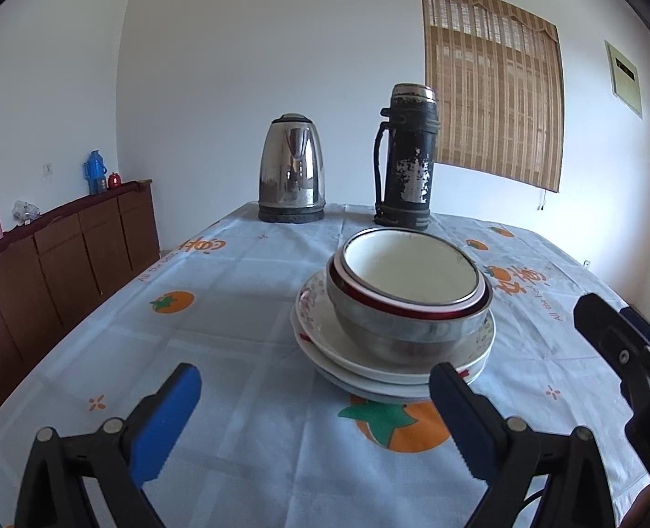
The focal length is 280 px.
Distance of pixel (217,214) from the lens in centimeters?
209.4
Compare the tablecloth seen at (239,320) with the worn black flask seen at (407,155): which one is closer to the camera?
tablecloth
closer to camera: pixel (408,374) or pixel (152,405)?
pixel (152,405)
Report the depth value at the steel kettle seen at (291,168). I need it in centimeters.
59.1
